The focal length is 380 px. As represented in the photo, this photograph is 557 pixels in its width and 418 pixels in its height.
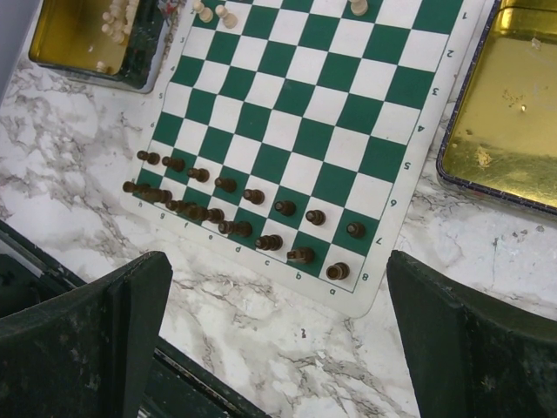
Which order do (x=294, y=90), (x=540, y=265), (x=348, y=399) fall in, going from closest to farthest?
(x=540, y=265)
(x=348, y=399)
(x=294, y=90)

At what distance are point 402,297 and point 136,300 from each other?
0.09m

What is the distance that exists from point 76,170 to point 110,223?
10.0 centimetres

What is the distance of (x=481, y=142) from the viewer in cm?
32.3

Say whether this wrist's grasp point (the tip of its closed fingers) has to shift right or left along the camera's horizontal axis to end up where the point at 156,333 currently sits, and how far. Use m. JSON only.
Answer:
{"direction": "left", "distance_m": 0.043}

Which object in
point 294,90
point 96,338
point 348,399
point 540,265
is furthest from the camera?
point 294,90

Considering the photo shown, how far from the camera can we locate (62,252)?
0.52 metres

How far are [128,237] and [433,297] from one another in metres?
0.44

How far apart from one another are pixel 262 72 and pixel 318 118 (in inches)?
3.53

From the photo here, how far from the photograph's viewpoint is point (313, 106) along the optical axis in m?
0.39

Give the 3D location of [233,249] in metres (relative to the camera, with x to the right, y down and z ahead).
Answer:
(-0.048, 0.044, 0.414)

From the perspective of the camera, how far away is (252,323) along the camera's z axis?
0.40 meters

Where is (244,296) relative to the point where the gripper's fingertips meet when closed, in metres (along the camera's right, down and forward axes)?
(-0.036, 0.074, 0.256)

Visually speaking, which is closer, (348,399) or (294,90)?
(348,399)

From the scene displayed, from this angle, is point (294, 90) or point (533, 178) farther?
point (294, 90)

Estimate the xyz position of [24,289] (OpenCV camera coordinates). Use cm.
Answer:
(-33.8, 10.7, 50.8)

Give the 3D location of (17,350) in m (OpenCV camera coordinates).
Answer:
(-0.047, 0.026, 0.069)

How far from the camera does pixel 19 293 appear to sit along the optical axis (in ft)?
1.63

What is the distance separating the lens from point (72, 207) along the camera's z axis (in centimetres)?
52.0

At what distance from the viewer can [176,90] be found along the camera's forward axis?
1.520 ft

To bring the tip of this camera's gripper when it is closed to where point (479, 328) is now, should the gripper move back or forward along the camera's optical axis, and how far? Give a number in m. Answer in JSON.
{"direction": "back", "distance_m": 0.073}

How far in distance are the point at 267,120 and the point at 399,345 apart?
26.1 centimetres

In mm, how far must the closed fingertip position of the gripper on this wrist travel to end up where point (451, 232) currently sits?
238

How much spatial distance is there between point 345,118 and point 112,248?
329 mm

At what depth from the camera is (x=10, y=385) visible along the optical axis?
0.07 meters

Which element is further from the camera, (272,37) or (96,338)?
(272,37)

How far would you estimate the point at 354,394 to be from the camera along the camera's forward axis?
0.35 metres
